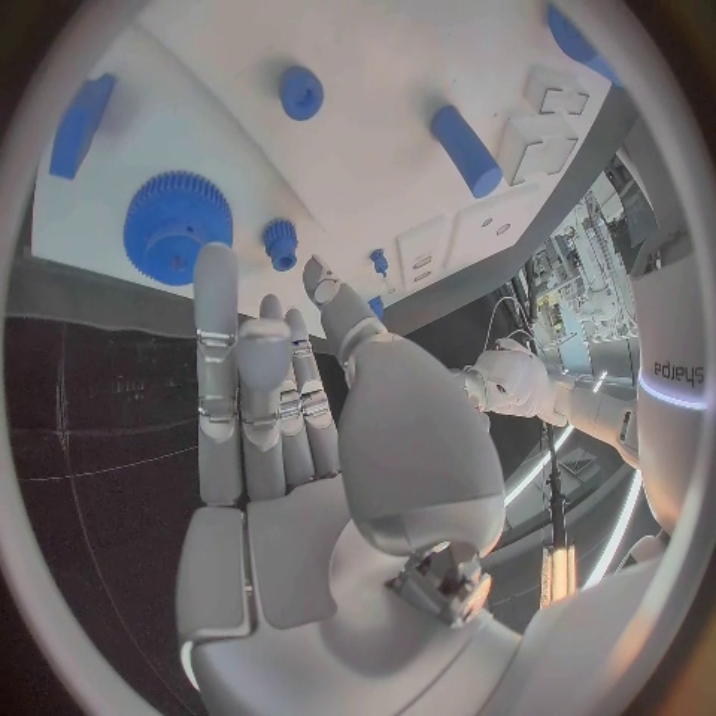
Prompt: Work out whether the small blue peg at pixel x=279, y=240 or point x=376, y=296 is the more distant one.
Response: point x=376, y=296

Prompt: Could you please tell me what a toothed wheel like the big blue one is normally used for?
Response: It is normally used to pass turning motion on to another toothed part in a machine.

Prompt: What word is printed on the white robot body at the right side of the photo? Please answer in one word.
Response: Sharpa

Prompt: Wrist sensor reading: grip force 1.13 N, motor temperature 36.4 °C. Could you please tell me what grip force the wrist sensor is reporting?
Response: The wrist sensor is reporting a grip force of 1.13 N.

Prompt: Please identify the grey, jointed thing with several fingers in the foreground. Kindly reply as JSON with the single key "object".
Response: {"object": "robot hand"}

